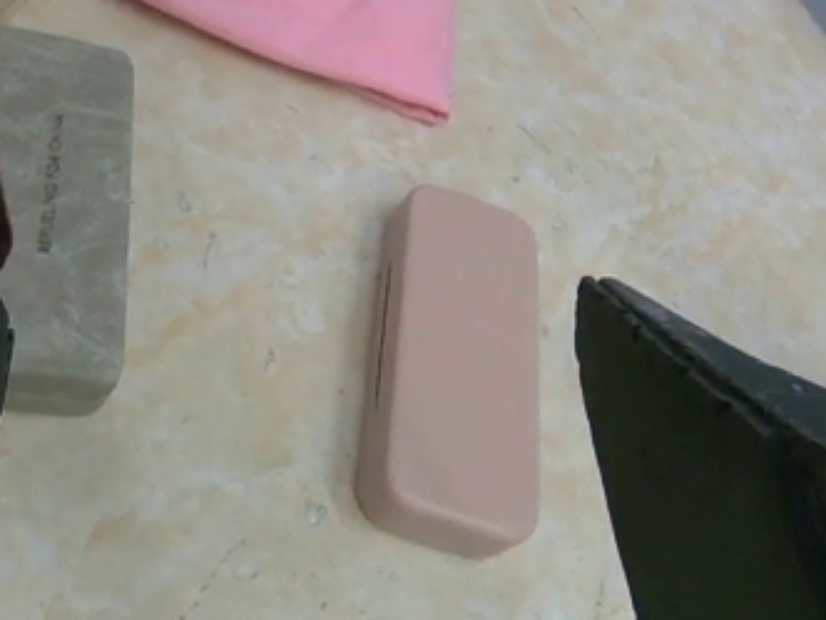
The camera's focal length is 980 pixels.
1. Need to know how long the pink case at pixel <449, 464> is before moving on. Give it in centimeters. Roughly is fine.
Roughly 16 centimetres.
